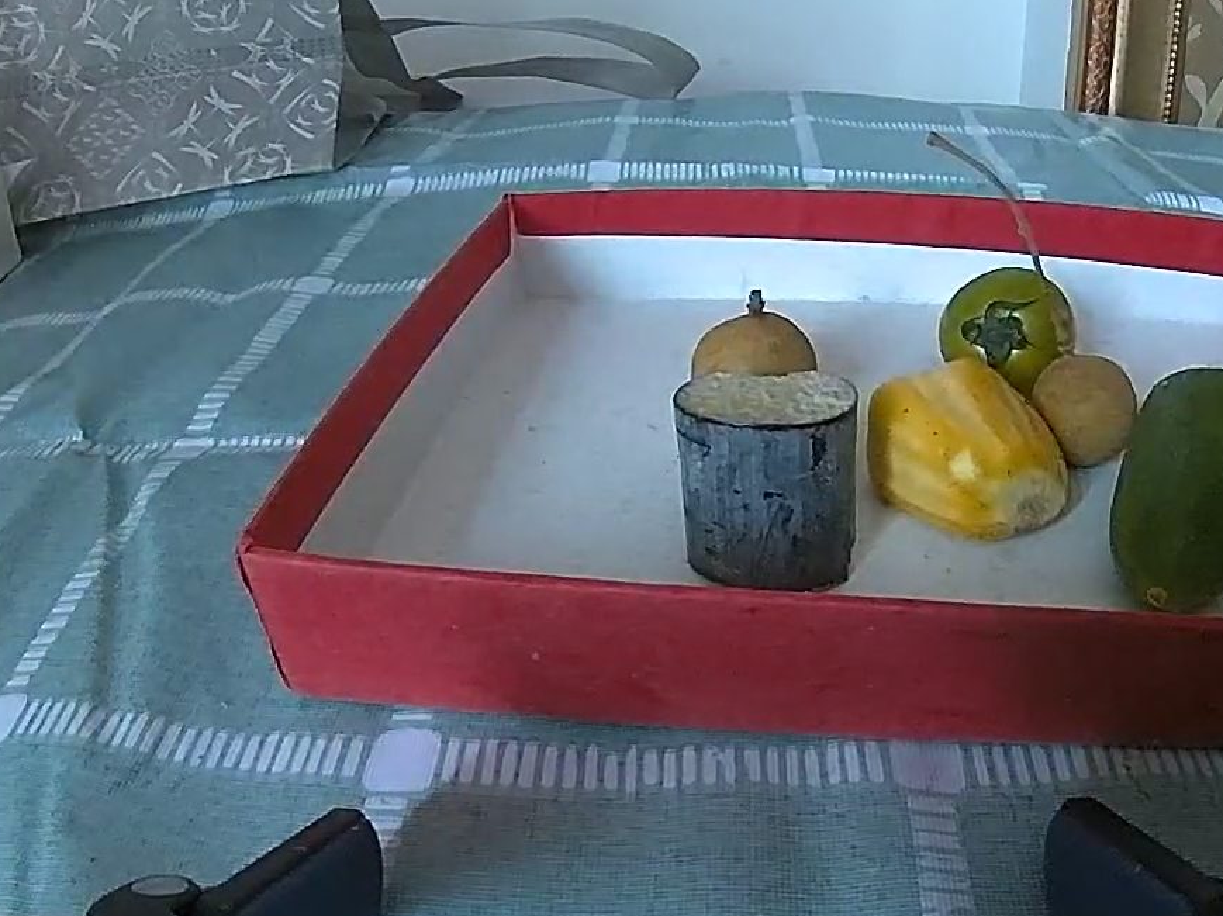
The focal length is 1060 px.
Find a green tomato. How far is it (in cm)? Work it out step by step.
Pixel: (1011, 320)
Edge pixels: (951, 296), (1073, 351)
Apparent span = √((1073 - 951)² + (351 - 296)²) = 134 px
Physical span ≈ 3.3 cm
Depth = focal length · physical span / apparent span = 1060 · 3.3 / 134 = 26.1 cm
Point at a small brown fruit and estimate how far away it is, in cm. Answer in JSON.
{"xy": [762, 339], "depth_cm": 23.6}
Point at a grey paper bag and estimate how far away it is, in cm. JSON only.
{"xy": [199, 66], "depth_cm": 40.3}
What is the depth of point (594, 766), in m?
0.173
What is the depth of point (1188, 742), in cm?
16.9
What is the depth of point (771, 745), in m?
0.176
